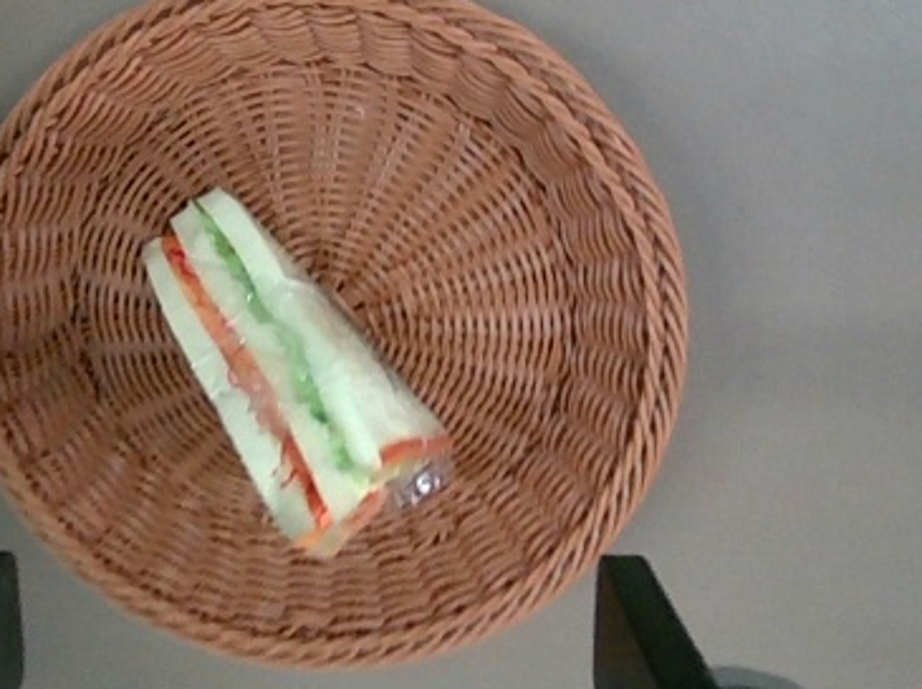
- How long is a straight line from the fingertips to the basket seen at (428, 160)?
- About 25.9 centimeters.
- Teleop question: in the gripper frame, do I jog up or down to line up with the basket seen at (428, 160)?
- Up.
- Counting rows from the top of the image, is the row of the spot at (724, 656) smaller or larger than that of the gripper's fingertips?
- Larger.
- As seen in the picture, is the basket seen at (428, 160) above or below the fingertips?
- Above.
